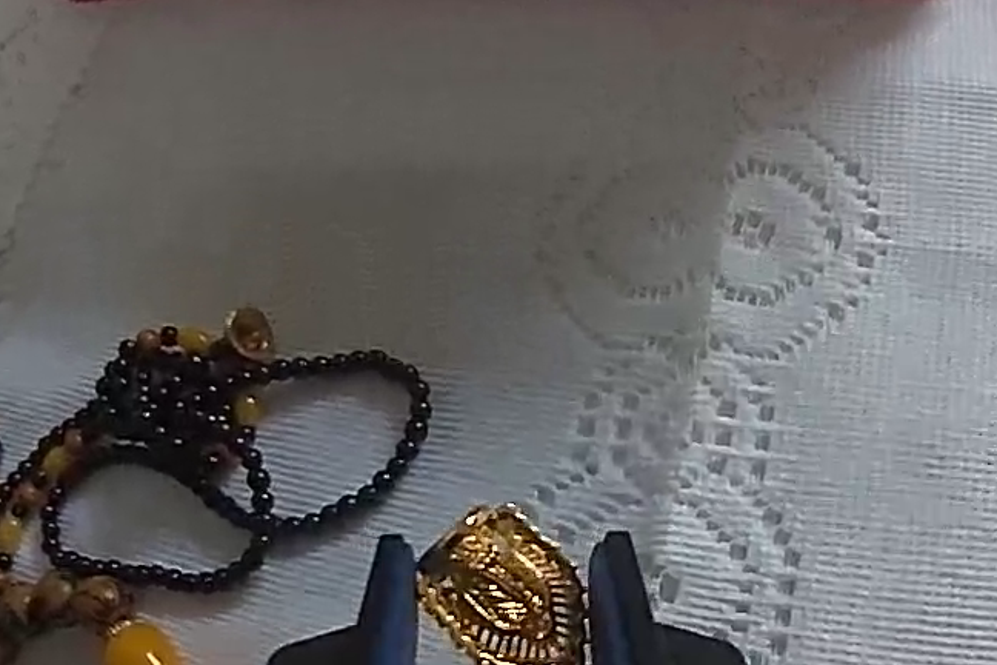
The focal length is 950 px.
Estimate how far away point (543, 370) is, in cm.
16.0
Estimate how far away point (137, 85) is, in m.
0.220
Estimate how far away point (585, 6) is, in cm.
19.3
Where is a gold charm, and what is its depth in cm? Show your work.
Pixel: (497, 587)
Edge pixels: (466, 653), (569, 558)
Apparent size = √((569 - 466)² + (653 - 558)²) = 140 px
True size ≈ 1.9 cm
Depth = focal length × true size / apparent size = 950 × 1.9 / 140 = 12.9 cm
